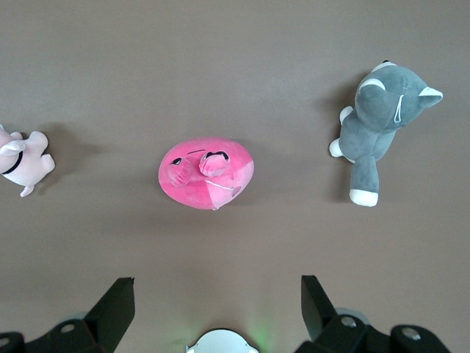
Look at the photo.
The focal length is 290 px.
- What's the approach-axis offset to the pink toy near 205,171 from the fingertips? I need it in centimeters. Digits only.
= 30.6
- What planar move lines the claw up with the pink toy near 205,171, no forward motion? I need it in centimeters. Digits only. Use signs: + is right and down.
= [-3.6, -3.4]
